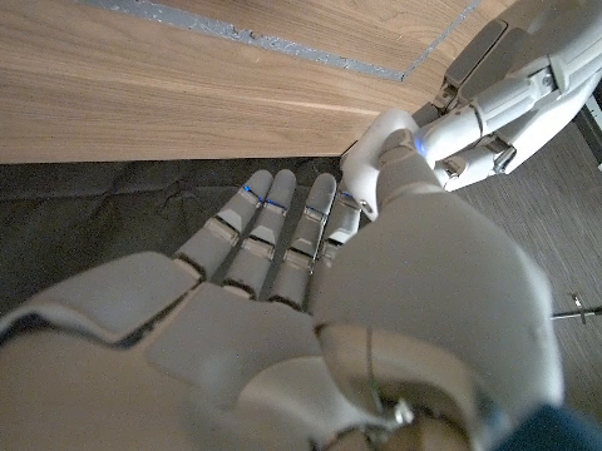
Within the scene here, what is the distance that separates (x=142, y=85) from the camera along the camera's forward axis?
0.374 m

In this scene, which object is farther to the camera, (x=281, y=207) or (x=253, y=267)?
(x=281, y=207)

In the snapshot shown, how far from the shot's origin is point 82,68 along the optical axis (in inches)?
12.80

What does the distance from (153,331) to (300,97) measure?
51.7 cm

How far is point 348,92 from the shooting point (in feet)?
1.836

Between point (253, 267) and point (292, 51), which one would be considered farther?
point (292, 51)

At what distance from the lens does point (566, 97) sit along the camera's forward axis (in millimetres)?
161

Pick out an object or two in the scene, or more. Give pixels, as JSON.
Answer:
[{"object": "case", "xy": [381, 138]}]

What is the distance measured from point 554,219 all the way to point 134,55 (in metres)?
1.814

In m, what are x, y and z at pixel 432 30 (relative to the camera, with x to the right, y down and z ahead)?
(0.229, -0.313, 0.492)

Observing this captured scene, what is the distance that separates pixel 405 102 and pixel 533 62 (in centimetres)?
59.7

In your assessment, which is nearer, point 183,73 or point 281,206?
point 281,206

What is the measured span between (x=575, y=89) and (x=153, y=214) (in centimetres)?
54.2

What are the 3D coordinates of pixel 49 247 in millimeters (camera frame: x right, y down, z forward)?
(-360, 30, 405)

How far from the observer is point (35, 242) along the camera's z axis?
397 mm

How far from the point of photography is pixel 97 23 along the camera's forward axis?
292 millimetres

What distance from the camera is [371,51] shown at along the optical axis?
0.481 metres

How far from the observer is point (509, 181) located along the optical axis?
4.910 ft
